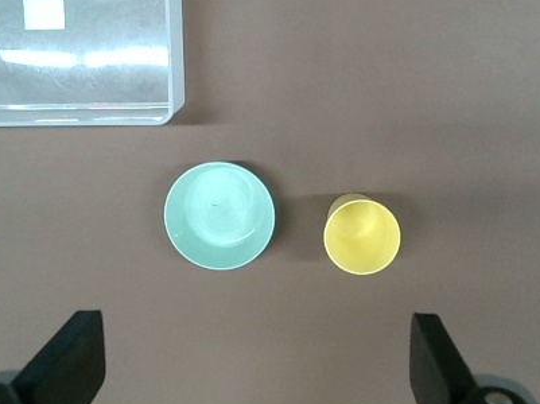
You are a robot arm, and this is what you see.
**Question:** What's the yellow cup's width?
A) 0.05 m
B) 0.09 m
**Answer:** B

**Question:** Give me the range from the camera to the yellow cup.
A) 2.23 m
B) 1.15 m
C) 0.60 m
D) 4.30 m
**Answer:** C

